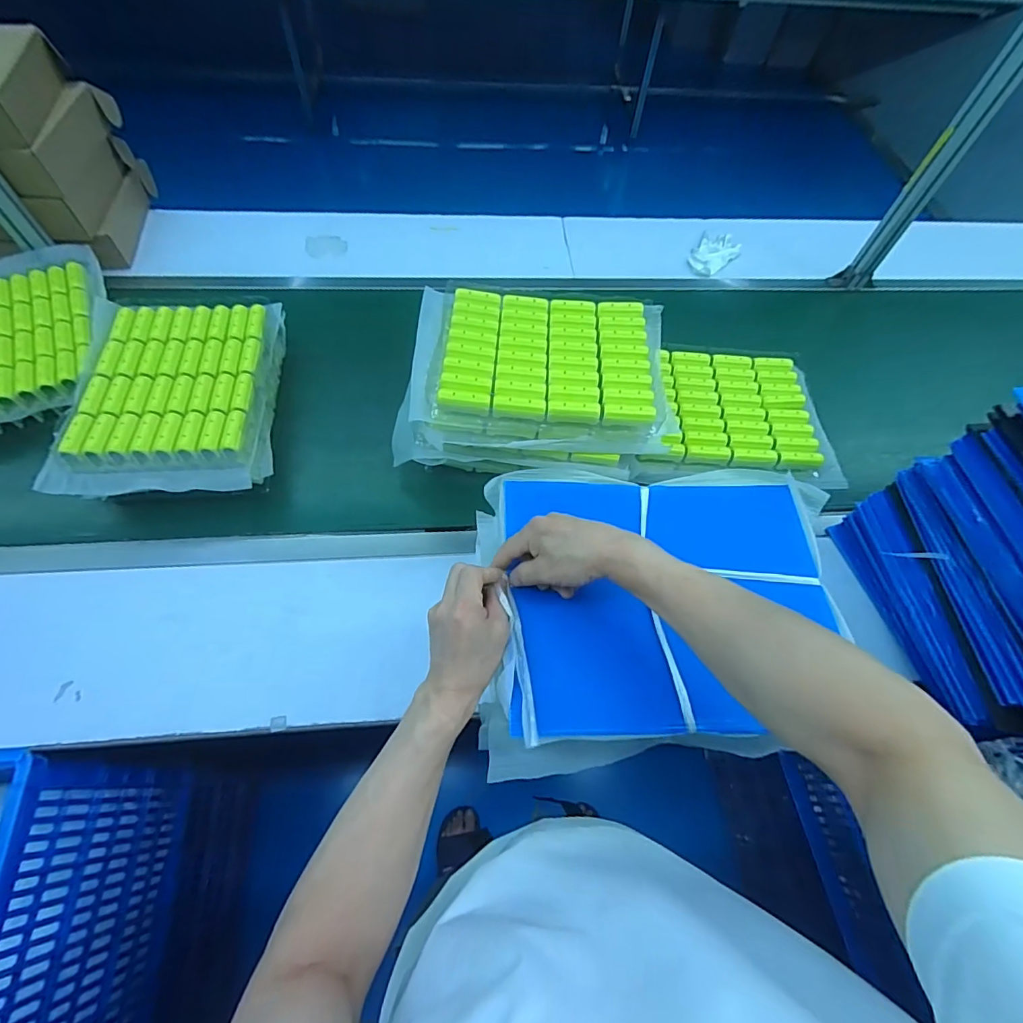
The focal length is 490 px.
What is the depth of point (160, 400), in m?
0.783
